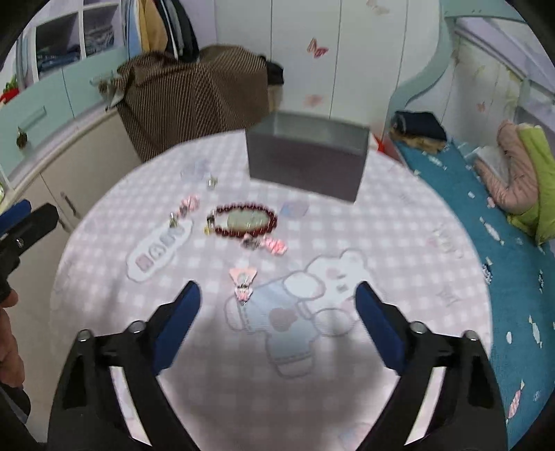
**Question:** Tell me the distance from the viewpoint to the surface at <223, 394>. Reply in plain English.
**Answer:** The distance between the lens and the surface at <223, 394> is 11.4 cm.

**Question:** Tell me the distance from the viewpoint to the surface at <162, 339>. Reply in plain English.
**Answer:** The distance between the lens and the surface at <162, 339> is 6.4 cm.

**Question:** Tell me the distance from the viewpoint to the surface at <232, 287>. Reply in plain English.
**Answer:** The distance between the lens and the surface at <232, 287> is 17.7 cm.

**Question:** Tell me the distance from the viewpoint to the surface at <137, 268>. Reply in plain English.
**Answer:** The distance between the lens and the surface at <137, 268> is 18.7 cm.

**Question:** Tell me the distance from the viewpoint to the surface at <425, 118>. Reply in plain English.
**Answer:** The distance between the lens and the surface at <425, 118> is 90.5 cm.

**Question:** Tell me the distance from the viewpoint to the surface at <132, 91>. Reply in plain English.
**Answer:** The distance between the lens and the surface at <132, 91> is 57.4 cm.

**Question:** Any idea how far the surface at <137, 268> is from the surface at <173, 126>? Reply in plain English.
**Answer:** The distance from the surface at <137, 268> to the surface at <173, 126> is 67.8 cm.

